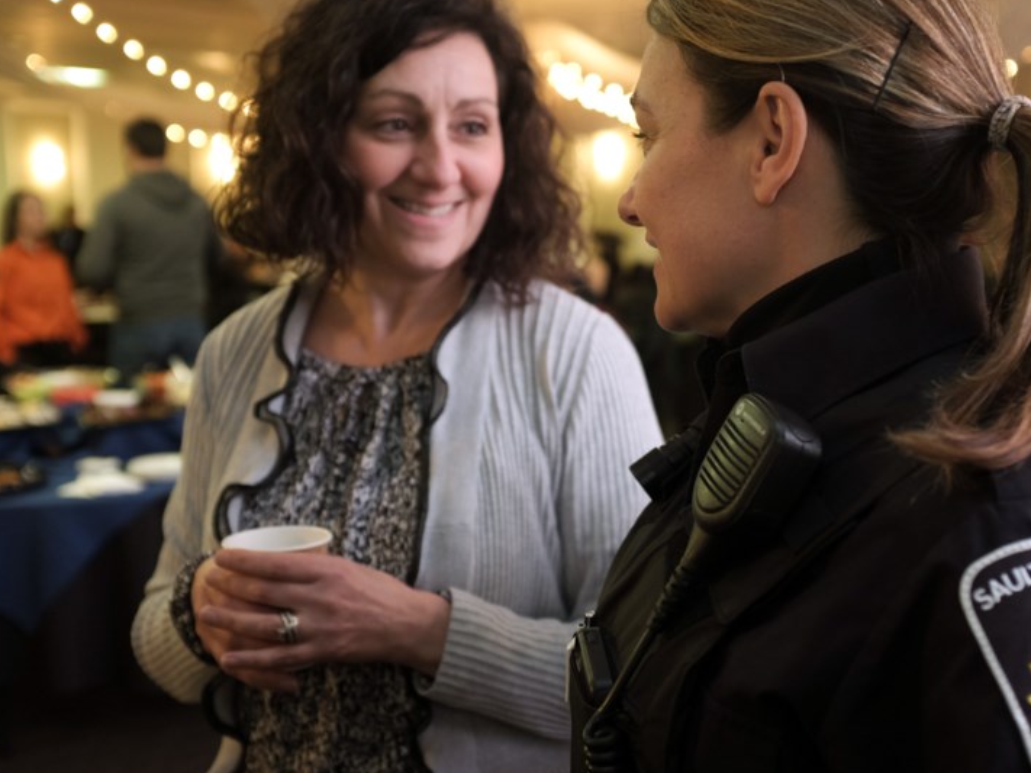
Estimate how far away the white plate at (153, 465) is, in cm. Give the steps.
Endpoints: (125, 468), (181, 466)
Physical size ≈ 15.4 cm
Size in pixels = sqrt((181 - 125)^2 + (468 - 466)^2) = 56 px
Focal length ≈ 1260 px
Distance from the camera = focal length * physical size / size in pixels = 1260 * 15.4 / 56 = 346.5 cm
